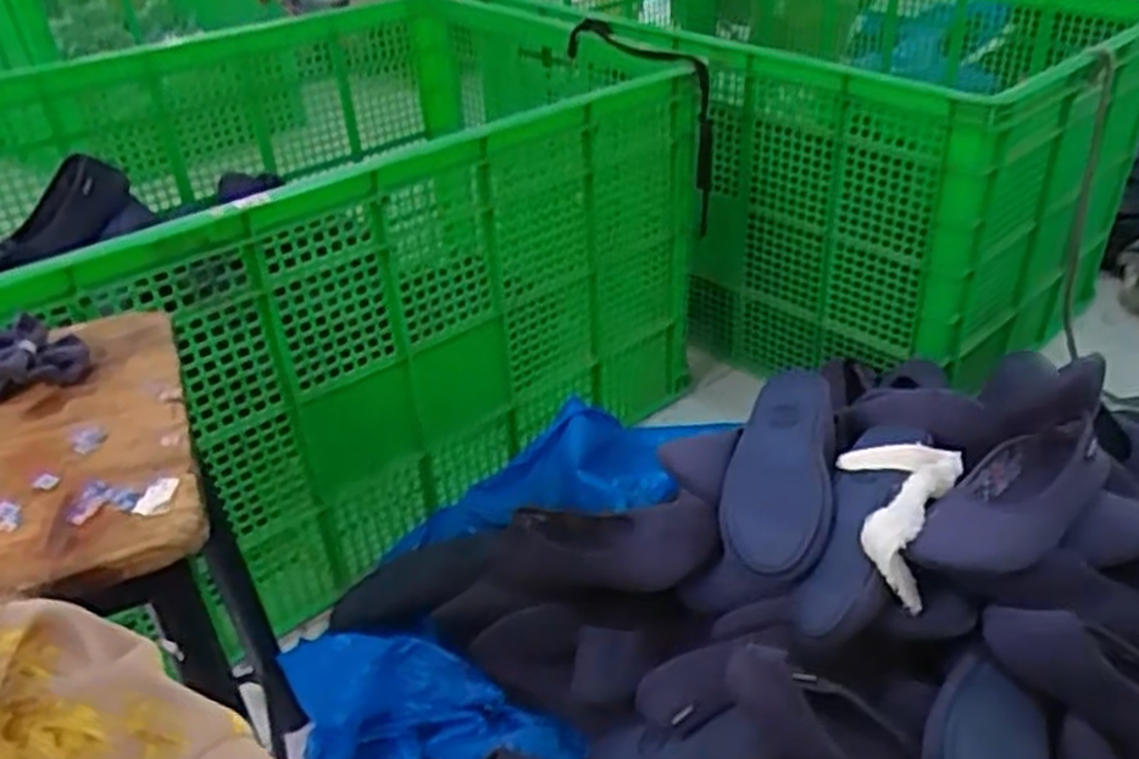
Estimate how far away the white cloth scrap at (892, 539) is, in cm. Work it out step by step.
Endpoints: (915, 442), (914, 615)
Real size ≈ 15.9 cm
Size in the image = √((915 - 914)² + (615 - 442)²) = 173 px
Focal length ≈ 920 px
Distance = focal length · real size / size in the image = 920 · 15.9 / 173 = 84.6 cm
